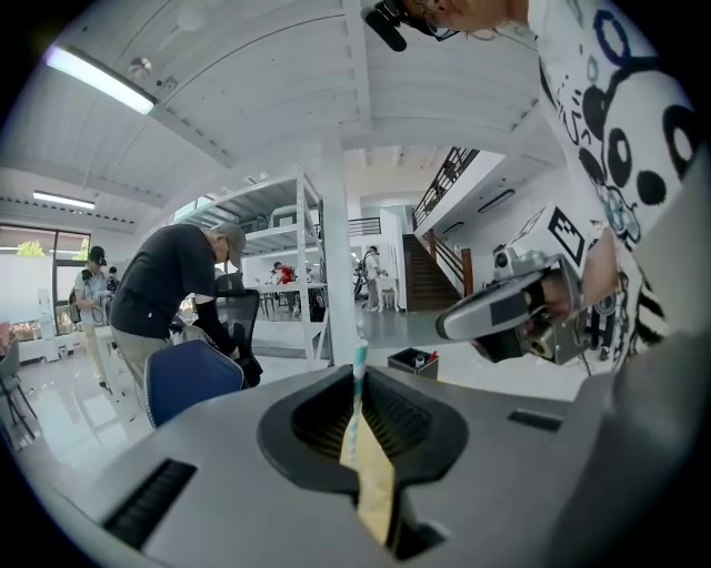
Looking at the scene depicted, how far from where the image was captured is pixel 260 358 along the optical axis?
184.8cm

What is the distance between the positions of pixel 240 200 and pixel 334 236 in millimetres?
989

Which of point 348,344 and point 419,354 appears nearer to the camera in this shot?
point 419,354

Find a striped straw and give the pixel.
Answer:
(360, 355)

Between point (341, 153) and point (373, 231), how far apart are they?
239.76 inches

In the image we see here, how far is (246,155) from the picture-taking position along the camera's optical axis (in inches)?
69.34

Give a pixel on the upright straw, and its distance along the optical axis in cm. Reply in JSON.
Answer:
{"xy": [358, 378], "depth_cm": 10.0}

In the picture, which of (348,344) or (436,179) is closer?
(348,344)

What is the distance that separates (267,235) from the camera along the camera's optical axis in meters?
1.16

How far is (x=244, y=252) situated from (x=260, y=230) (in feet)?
1.96

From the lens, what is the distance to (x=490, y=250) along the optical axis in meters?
3.82

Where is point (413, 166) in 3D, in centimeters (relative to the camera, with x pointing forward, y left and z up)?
(658.1, -270.3, 541.1)

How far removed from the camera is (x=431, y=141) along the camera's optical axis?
1564 mm

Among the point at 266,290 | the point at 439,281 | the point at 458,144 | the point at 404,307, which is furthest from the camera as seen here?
the point at 439,281

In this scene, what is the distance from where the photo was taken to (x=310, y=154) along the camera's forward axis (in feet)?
5.81

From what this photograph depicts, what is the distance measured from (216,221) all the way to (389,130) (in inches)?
92.03

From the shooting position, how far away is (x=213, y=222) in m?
1.62

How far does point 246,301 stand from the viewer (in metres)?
1.04

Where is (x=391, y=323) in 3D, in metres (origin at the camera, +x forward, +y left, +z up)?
(2.959, -0.662, -0.715)
